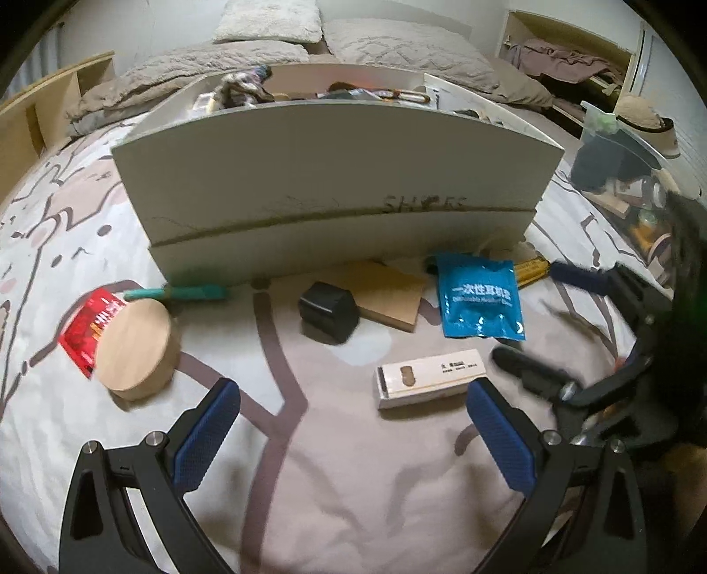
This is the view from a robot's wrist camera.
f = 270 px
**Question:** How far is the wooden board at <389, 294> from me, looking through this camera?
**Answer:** 0.175 m

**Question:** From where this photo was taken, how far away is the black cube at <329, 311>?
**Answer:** 0.145 m

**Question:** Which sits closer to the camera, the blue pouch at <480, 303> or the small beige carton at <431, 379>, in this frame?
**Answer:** the small beige carton

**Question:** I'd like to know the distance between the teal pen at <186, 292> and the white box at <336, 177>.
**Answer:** 0.118 m

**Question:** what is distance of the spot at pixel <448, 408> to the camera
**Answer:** 0.135 m

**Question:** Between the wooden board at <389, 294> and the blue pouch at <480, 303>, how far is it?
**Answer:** 0.061 m

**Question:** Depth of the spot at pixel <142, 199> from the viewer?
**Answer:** 0.105 m

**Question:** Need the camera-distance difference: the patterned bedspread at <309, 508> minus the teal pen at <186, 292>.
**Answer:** -0.054 m

